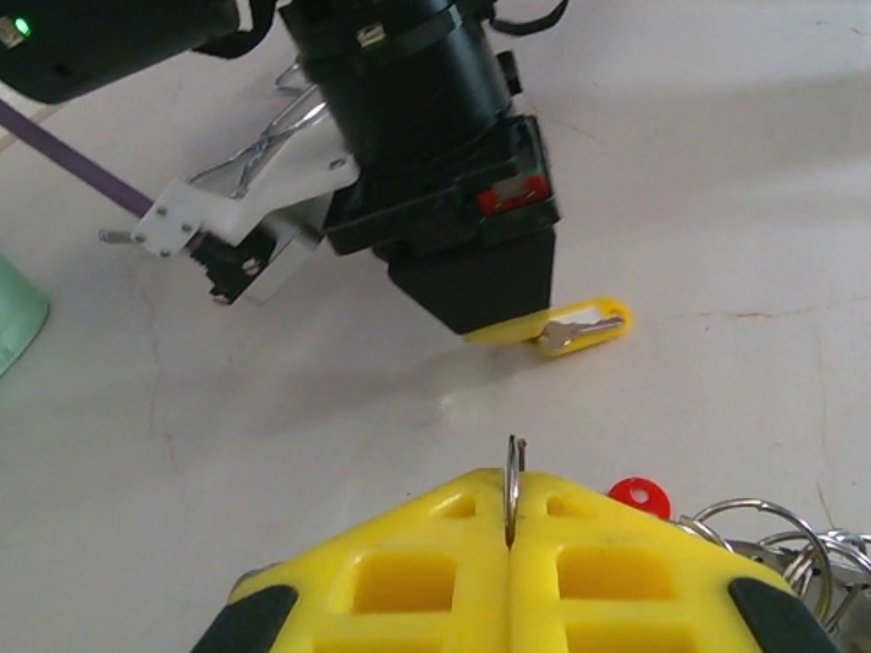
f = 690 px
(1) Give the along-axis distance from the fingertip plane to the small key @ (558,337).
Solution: 17.2 cm
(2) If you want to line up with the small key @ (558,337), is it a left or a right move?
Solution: right
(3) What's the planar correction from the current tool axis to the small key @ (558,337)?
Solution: right 2.0 cm and down 8.3 cm
